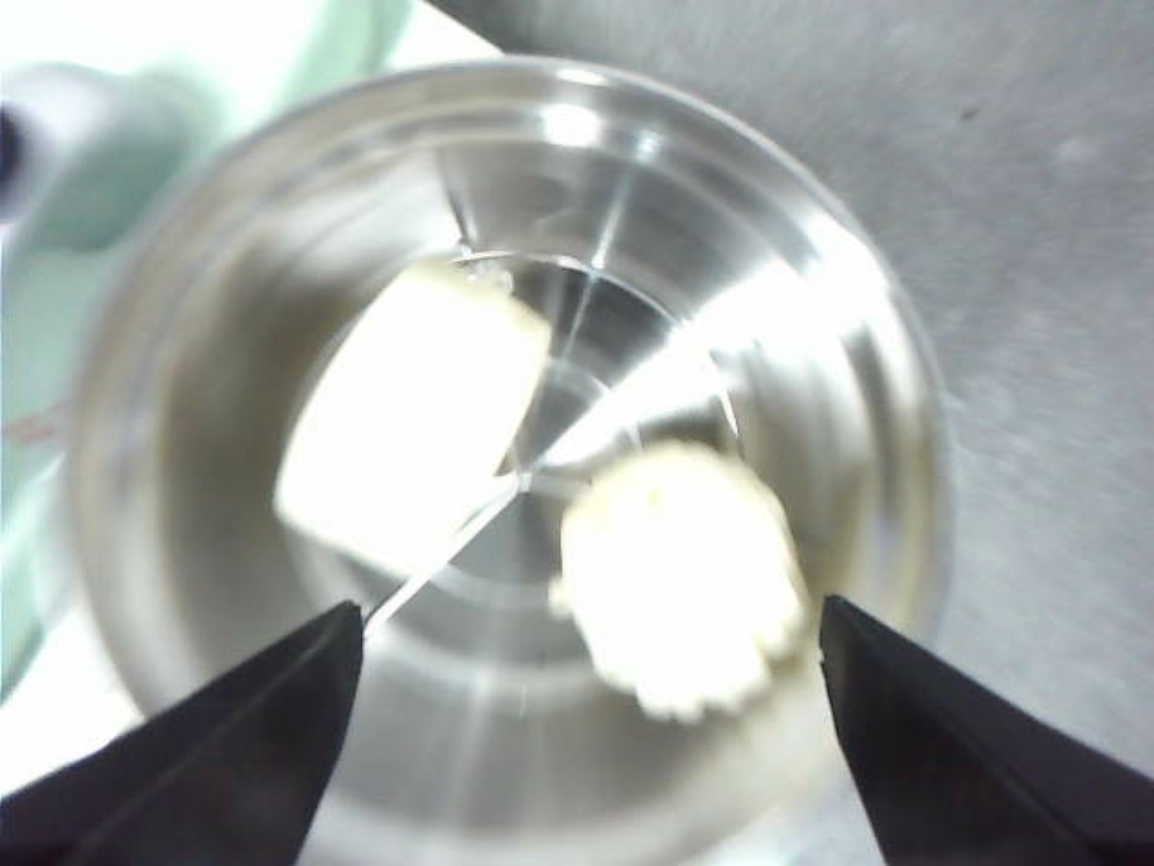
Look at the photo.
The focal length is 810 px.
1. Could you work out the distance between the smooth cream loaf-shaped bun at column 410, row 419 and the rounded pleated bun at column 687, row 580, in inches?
Roughly 2.5 in
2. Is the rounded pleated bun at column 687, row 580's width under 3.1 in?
Yes
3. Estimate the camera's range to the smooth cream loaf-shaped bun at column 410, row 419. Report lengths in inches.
Roughly 6.0 in
